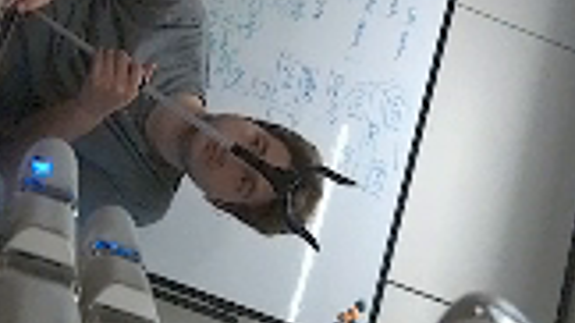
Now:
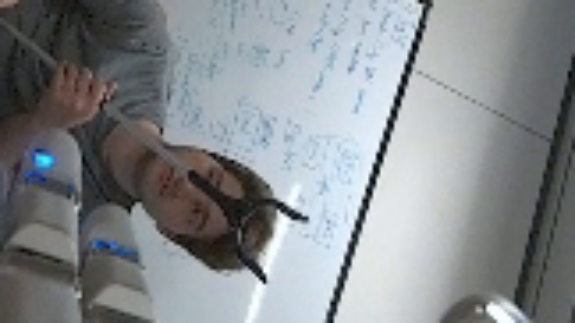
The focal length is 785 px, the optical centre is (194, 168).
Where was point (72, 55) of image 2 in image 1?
[109, 37]
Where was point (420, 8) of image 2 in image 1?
out of view
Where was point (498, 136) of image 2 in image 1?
[549, 64]
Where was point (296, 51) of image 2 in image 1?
out of view
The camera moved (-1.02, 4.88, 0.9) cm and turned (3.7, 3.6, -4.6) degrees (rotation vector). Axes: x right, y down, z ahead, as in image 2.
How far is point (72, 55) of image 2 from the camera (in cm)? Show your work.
In image 1: (109, 37)
Lens distortion: small, but non-square pixels can throw off triangulation
Depth by eye ~ 156.1 cm
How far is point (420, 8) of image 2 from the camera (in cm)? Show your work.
In image 1: out of view, so can't triangulate
Depth by eye ~ 251.0 cm
